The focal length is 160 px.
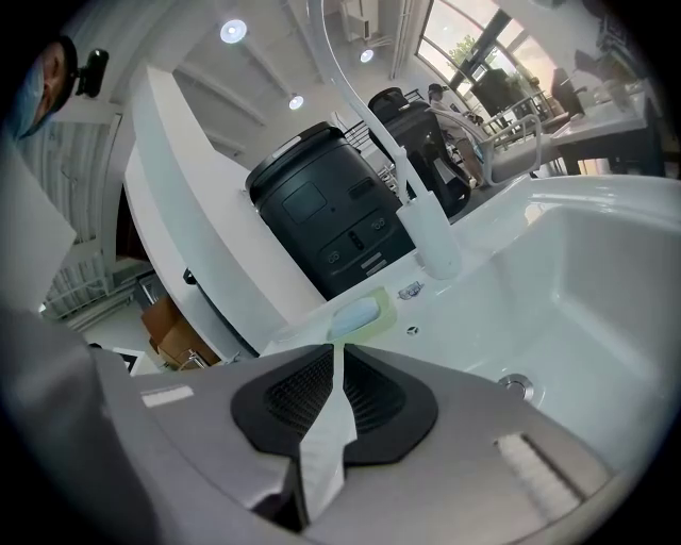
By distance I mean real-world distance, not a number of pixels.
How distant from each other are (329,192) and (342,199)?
5.8cm

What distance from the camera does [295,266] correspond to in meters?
0.588

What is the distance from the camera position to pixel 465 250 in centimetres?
19.8

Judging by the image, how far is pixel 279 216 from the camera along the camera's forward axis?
0.604 meters

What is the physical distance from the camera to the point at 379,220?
61.6 cm

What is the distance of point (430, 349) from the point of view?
202 millimetres

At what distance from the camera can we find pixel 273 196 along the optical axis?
1.921ft

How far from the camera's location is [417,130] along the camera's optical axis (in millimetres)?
700

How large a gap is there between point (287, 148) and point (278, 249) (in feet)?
1.241

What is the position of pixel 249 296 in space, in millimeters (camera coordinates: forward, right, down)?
(391, -246, 71)

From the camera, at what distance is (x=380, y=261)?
641 millimetres

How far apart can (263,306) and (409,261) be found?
0.365 meters

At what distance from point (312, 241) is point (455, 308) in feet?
1.772

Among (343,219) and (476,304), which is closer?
(476,304)

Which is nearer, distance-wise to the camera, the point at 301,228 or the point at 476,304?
the point at 476,304

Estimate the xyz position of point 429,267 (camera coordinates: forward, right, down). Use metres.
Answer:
(0.205, 0.119, -0.003)

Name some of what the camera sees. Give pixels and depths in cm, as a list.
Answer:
- dish (381, 318): 21.5 cm

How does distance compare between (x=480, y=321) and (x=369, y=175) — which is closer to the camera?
(x=480, y=321)
